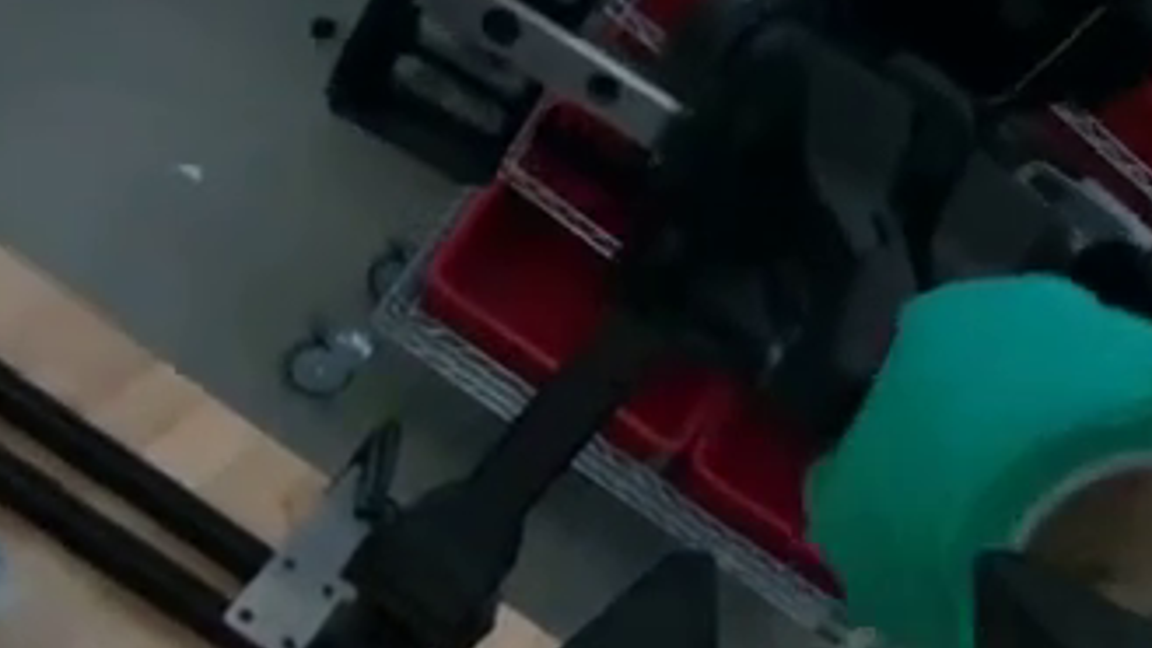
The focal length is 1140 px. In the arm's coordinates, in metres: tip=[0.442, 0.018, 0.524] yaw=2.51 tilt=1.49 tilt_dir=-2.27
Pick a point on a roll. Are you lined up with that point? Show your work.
Roll: pixel (1059, 411)
Where the gripper would land if it went straight down: below the picture
Gap right in the picture ≈ 0.014 m
Gap up in the picture ≈ 0.024 m
Picture right, in the arm's axes = (cos(yaw), sin(yaw)) = (cos(2.51), sin(2.51)) = (-0.807, 0.590)
Picture up, in the arm's axes = (-sin(yaw), cos(yaw)) = (-0.590, -0.807)
Move = gap right · picture right + gap up · picture up = 0.014 · (-0.807, 0.590) + 0.024 · (-0.590, -0.807) = (-0.025, -0.011) m
Goal = tip + move = (0.442, 0.018) + (-0.025, -0.011) = (0.417, 0.007) m
Distance to move = √((-0.025)² + (-0.011)²) = 0.027 m
Lined up (within 0.02 m)? 0.027 ≥ 0.02, so no
